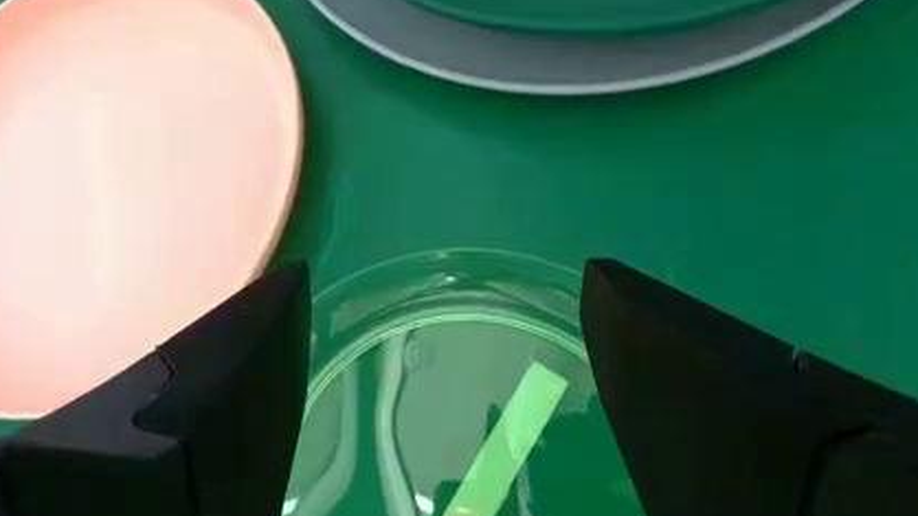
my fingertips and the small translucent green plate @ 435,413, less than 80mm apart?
No

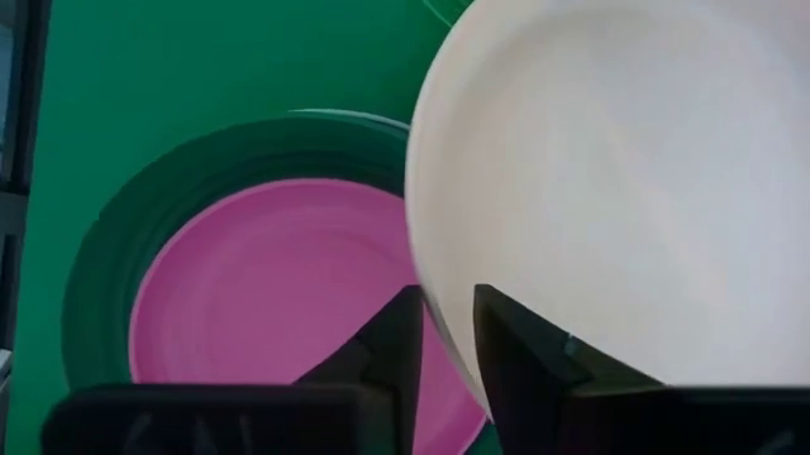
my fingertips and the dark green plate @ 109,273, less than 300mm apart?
Yes

